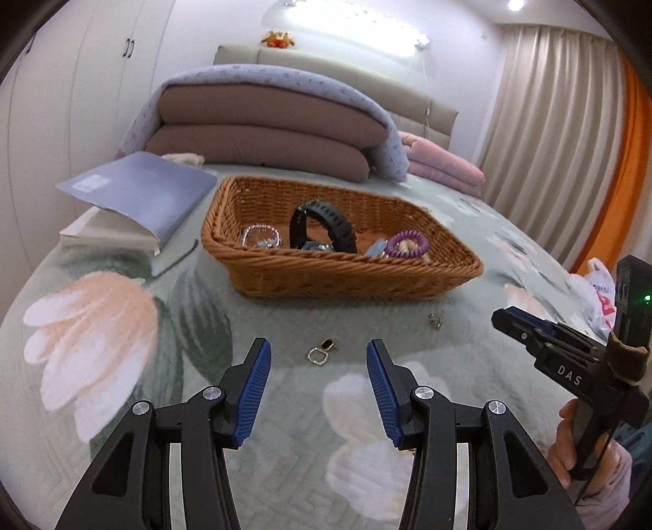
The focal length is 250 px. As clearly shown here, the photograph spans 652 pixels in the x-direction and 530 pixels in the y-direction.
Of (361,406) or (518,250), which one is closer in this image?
(361,406)

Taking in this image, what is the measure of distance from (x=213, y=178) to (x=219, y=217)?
0.287 m

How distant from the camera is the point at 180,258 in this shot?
23.4 cm

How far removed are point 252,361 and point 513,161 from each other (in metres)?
2.339

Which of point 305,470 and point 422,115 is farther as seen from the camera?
point 422,115

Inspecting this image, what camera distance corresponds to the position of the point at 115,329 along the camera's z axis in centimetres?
14.8

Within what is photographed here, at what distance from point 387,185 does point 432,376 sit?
0.699 m

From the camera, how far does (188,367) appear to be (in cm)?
14.8

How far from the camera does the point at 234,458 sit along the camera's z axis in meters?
0.111

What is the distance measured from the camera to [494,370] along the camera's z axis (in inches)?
8.16

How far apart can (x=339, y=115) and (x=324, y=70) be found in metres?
1.146

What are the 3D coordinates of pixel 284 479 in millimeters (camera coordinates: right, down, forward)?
(-21, 113, 107)

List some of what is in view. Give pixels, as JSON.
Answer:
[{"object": "plastic bag", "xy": [599, 290]}]

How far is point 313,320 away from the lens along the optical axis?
0.215m

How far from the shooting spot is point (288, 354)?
181 millimetres

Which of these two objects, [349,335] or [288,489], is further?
[349,335]

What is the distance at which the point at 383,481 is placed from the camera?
0.114 meters

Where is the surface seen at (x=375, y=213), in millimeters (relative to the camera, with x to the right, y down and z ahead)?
(80, -96, 358)
